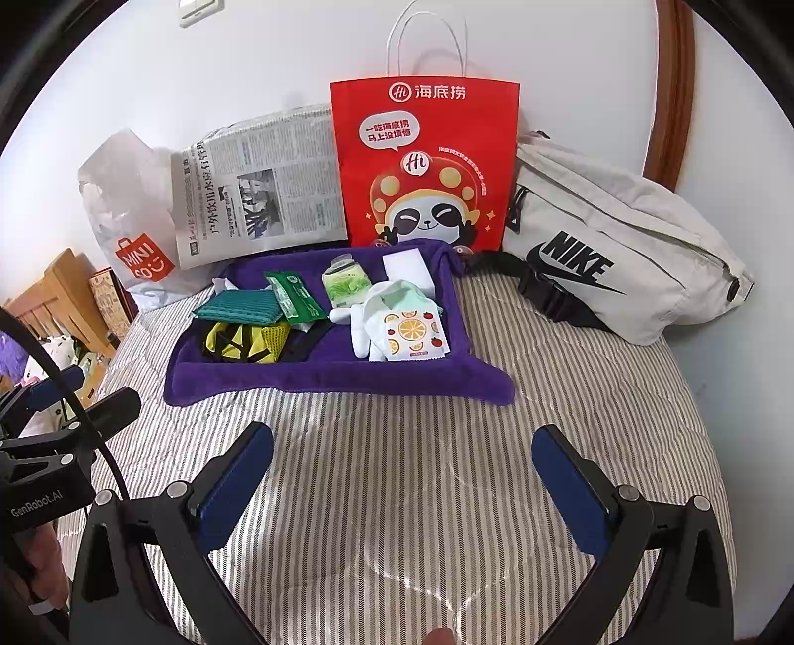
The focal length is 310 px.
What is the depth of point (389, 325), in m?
0.31
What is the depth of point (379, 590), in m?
0.18
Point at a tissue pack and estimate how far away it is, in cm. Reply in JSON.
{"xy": [345, 280], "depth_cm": 37.5}
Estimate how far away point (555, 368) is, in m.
0.32
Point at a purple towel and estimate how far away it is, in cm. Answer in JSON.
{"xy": [348, 377], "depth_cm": 29.2}
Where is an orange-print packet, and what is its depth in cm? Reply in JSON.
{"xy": [415, 335], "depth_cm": 31.0}
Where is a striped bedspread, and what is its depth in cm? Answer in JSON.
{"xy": [397, 496], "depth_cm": 23.4}
